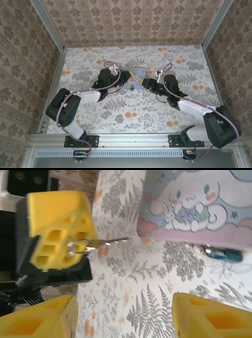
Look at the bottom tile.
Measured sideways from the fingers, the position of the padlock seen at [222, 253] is 10 cm right.
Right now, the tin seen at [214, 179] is 13 cm from the gripper tips.
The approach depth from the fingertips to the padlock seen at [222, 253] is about 10 cm.
